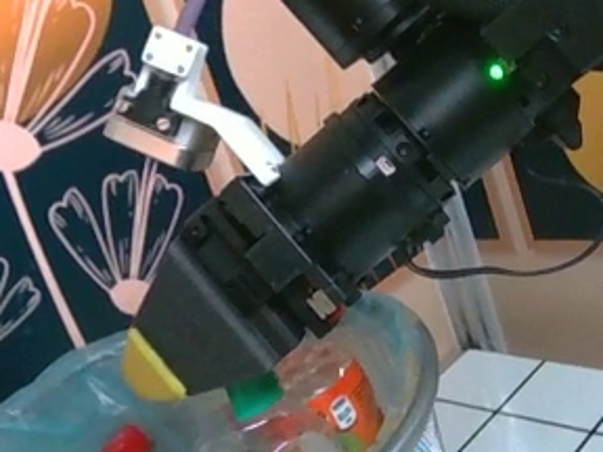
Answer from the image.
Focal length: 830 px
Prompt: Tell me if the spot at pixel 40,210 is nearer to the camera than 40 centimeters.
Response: nope

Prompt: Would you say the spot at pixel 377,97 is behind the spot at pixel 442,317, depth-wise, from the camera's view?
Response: nope

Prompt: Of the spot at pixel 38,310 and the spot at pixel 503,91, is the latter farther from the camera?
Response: nope

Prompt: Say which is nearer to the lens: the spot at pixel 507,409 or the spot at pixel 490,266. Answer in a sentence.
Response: Looking at the spot at pixel 507,409 and the spot at pixel 490,266, the camera sits closer to the spot at pixel 507,409.

